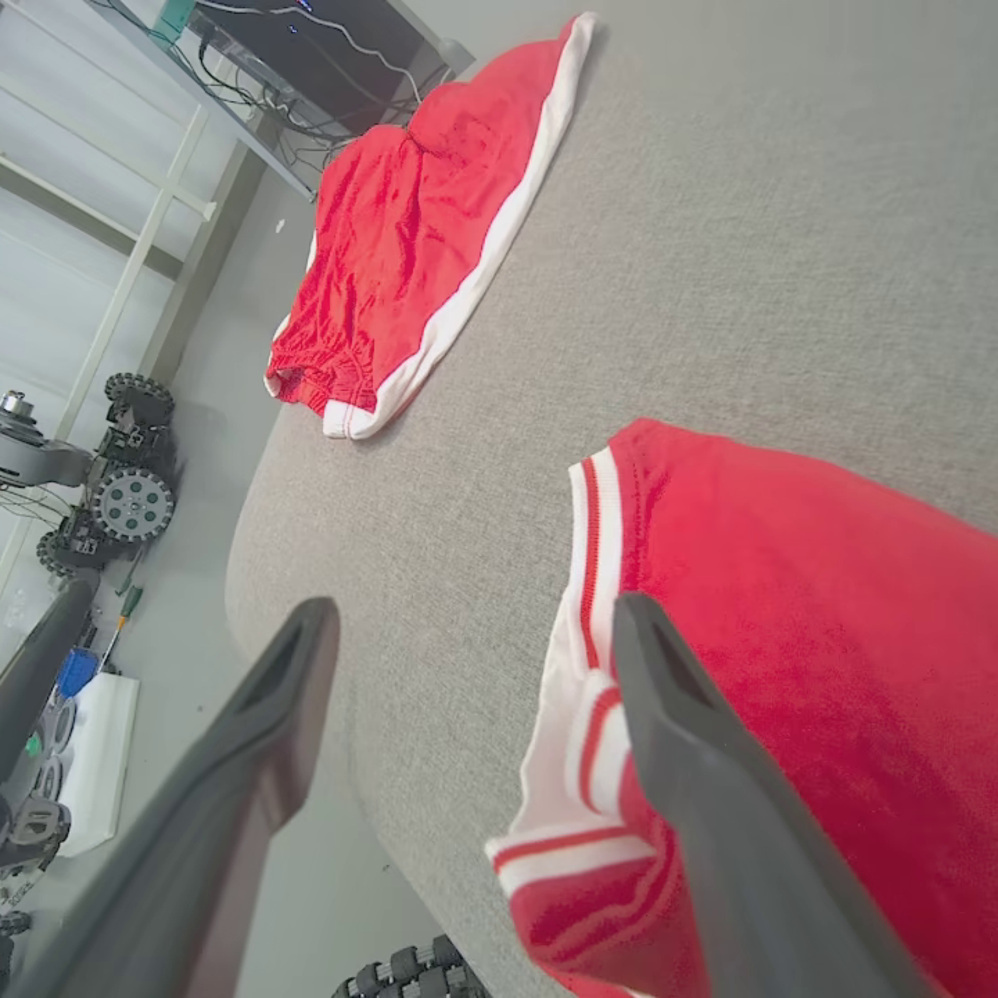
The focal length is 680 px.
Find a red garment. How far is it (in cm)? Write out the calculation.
Pixel: (429, 189)
Edge pixels: (309, 406), (501, 56)
Size in the image = sqrt((501 - 309)^2 + (406 - 56)^2) = 399 px
True size ≈ 22.9 cm
Distance = focal length * true size / size in the image = 680 * 22.9 / 399 = 39.0 cm
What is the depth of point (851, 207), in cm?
20.1
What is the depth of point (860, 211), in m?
0.198
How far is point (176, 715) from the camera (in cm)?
142.5
